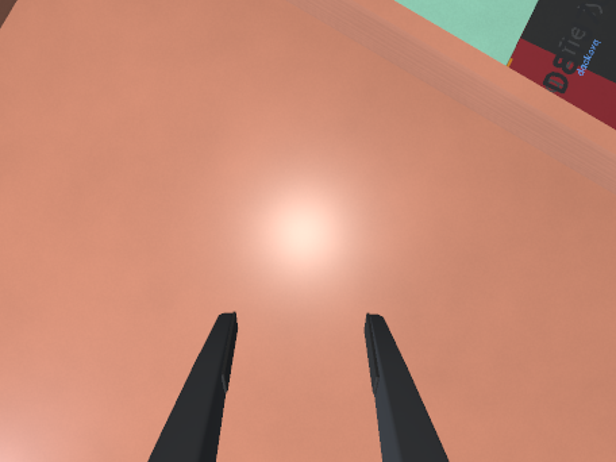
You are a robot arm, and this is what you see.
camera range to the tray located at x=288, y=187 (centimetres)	14.1
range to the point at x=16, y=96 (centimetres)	14.0
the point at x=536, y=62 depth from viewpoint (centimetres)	13.9
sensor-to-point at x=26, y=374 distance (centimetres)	14.7
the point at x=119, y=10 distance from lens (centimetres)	13.7
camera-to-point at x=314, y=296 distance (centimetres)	14.4
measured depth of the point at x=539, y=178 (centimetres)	14.0
